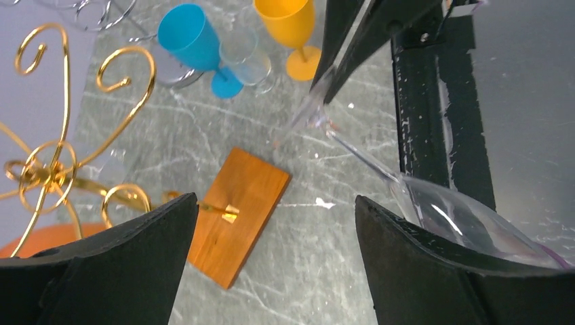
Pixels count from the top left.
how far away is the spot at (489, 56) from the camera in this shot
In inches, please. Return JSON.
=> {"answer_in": 18.4}
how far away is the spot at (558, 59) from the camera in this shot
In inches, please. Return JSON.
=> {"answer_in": 17.3}
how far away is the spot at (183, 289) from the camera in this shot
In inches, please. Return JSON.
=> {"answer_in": 19.9}
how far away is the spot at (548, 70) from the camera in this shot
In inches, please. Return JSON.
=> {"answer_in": 17.3}
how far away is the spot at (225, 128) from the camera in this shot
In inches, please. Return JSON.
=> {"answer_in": 22.3}
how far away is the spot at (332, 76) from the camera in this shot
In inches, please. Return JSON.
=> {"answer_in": 7.3}
